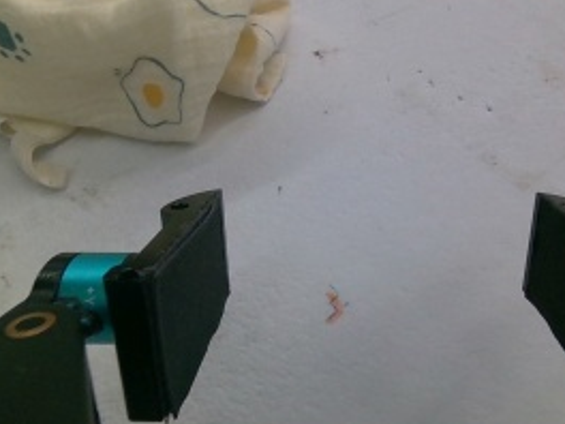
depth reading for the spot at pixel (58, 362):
0.061m
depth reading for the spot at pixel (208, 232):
0.096m
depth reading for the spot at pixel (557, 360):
0.139m
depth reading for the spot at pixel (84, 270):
0.084m
